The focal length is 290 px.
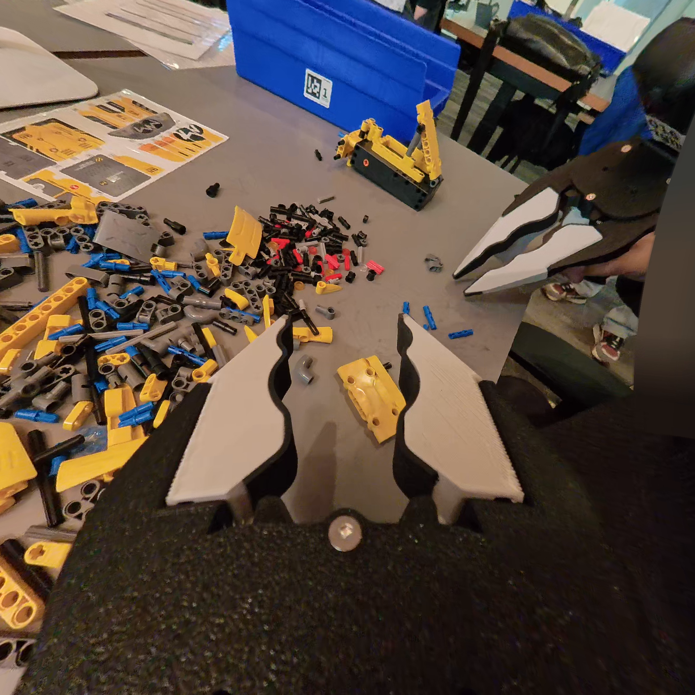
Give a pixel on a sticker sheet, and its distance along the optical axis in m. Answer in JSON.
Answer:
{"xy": [101, 143], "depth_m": 0.272}

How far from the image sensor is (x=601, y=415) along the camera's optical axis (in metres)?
0.216

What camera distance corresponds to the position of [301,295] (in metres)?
0.235

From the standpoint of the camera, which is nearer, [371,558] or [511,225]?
[371,558]

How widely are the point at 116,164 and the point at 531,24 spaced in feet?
5.407

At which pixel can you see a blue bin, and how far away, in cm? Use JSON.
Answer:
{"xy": [338, 56], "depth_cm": 36.0}

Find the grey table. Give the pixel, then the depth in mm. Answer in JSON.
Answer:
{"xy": [263, 150], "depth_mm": 338}

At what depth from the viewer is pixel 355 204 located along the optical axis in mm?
328

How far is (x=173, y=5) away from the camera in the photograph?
51.5 cm

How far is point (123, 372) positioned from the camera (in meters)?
0.162

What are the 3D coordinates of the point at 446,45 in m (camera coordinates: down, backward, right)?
(-0.472, -0.456, 0.155)

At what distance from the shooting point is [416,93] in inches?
13.93

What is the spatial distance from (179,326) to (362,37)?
1.294 feet

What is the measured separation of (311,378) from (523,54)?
1683mm

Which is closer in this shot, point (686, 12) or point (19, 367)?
point (19, 367)

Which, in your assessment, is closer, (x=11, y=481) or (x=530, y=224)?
(x=11, y=481)

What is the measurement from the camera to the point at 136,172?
263 millimetres

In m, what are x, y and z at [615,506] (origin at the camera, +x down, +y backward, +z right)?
(0.090, -0.166, 0.152)

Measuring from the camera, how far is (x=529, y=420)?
0.343 meters

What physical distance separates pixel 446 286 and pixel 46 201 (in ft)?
1.105
